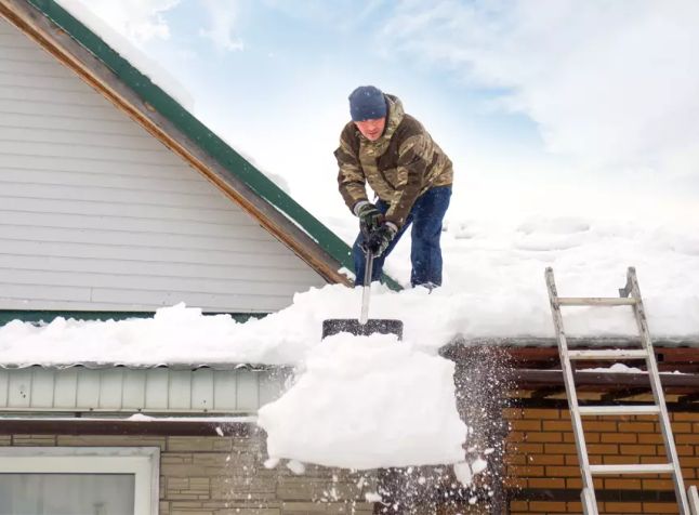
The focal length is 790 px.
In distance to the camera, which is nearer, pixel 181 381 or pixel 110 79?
pixel 181 381

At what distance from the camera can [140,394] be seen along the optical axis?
163 inches

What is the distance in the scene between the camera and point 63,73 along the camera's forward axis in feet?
19.7

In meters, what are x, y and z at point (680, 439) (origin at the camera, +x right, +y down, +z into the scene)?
(2.52, 1.39, 6.06)

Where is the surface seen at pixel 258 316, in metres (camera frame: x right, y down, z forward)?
(-0.67, 0.43, 5.83)

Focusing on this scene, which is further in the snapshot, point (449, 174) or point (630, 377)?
point (449, 174)

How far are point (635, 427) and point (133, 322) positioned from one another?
3849 millimetres

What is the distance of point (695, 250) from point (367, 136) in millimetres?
3529

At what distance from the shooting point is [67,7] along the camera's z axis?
5.73 m

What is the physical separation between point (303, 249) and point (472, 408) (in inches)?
72.6

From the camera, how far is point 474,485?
5.59 meters

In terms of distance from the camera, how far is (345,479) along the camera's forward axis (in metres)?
5.27

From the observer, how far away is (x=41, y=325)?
215 inches

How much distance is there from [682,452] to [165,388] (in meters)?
4.04

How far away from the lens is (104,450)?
5125 mm

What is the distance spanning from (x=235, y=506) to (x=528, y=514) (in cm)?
222

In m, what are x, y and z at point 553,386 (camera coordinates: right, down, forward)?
(1.16, 0.74, 4.52)

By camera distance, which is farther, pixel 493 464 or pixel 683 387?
pixel 493 464

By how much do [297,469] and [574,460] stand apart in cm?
255

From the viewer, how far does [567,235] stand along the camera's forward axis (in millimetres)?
7672

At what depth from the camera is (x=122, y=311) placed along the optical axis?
18.9 feet
